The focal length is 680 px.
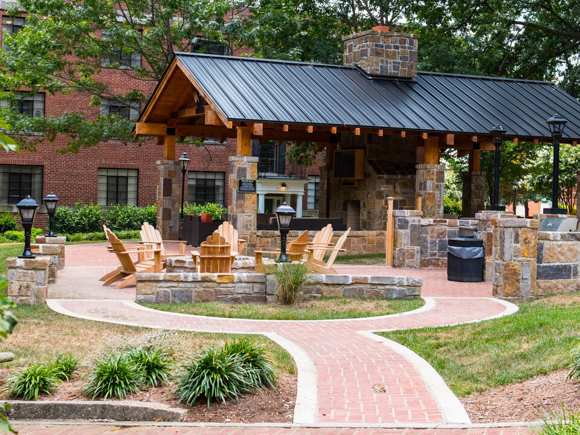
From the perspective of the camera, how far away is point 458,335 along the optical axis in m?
7.90

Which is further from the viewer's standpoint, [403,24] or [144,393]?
[403,24]

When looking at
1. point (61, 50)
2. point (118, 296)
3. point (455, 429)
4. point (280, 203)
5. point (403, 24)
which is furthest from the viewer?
point (280, 203)

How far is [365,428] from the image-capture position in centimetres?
512

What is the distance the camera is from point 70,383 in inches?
241

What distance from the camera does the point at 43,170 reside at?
29.3m

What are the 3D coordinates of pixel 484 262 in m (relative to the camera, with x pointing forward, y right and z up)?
(13.53, 3.86, -0.89)

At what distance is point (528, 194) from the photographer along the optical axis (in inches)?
1687

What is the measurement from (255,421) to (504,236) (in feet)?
21.9

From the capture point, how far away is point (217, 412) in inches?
218

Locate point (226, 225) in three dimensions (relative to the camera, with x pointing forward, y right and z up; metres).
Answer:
(12.51, -1.16, -0.15)

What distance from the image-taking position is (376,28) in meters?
20.0

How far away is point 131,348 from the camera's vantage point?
6556 mm

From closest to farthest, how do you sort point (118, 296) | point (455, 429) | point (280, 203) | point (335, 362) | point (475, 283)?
1. point (455, 429)
2. point (335, 362)
3. point (118, 296)
4. point (475, 283)
5. point (280, 203)

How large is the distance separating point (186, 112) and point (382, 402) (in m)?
14.1

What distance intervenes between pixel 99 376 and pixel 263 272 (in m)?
4.76

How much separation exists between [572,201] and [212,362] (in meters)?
41.5

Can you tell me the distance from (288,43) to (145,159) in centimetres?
980

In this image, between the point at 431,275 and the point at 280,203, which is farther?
the point at 280,203

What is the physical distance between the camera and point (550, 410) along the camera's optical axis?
5323mm

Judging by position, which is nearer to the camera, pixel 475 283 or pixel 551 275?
pixel 551 275

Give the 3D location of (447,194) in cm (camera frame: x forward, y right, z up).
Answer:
(4354, 1007, 144)

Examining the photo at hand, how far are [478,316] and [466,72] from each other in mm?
17132
